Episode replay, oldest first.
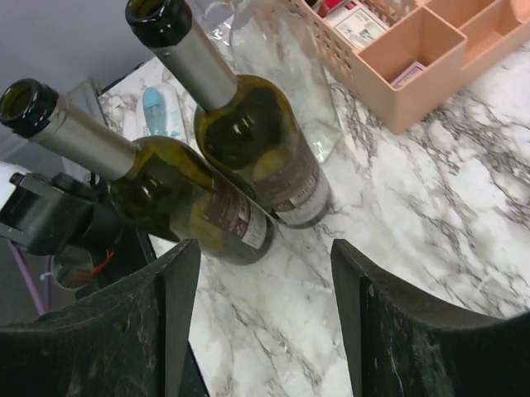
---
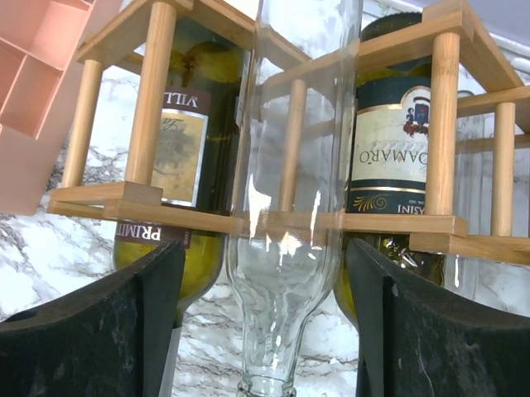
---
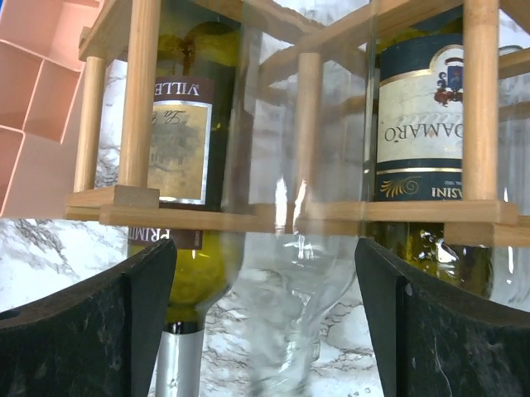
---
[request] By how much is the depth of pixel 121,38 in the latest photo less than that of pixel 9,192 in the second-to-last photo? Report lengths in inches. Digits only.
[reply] 5.7
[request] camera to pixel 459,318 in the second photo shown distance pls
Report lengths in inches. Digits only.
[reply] 2.5
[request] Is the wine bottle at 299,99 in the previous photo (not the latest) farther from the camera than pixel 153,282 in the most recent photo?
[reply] yes
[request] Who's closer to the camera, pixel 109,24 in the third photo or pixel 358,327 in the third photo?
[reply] pixel 109,24 in the third photo
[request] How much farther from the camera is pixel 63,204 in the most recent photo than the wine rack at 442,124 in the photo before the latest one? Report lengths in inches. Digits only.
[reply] 9.3
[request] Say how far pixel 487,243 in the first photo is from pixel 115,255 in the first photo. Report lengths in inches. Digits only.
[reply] 17.3
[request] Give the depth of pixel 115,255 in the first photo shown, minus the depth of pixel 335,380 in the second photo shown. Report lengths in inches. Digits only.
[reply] 3.9
